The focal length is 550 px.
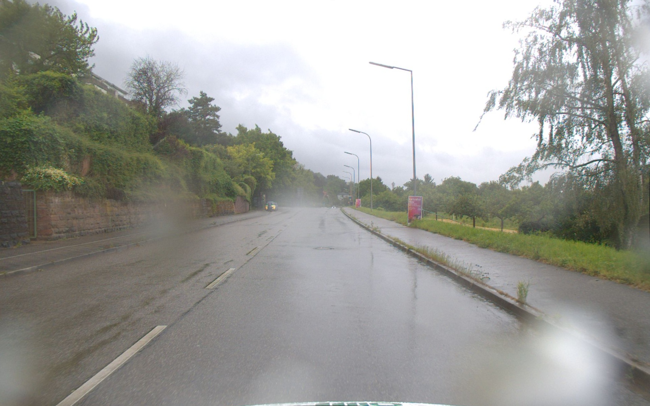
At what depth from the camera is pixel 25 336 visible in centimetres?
625

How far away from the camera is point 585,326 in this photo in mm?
6256

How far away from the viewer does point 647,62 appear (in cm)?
2032

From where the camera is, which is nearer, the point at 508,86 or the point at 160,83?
the point at 508,86

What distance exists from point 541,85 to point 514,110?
1.51 meters

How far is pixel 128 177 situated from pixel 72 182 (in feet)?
27.2

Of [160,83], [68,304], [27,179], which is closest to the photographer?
[68,304]

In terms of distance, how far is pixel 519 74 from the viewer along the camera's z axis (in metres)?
24.7

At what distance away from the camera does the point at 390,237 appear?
22203mm

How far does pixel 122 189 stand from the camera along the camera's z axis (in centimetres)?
2796

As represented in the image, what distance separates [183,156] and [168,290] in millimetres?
30454

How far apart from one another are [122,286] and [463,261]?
6.86m

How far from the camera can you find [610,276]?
9.74m

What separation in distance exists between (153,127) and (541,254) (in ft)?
93.6

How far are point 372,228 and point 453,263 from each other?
16.2m

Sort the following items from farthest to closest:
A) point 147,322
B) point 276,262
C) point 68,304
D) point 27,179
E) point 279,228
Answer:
point 279,228
point 27,179
point 276,262
point 68,304
point 147,322

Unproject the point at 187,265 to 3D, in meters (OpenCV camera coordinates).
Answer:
(-3.44, 1.52, 13.17)

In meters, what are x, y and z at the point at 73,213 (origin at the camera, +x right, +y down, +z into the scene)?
(-9.84, 0.51, 20.94)

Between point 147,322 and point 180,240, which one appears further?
point 180,240

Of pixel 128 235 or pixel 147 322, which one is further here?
pixel 128 235

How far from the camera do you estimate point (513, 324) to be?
7007 mm

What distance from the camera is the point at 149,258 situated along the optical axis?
48.4ft

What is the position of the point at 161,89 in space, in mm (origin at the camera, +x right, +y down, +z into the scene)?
(-11578, -7255, 37568)
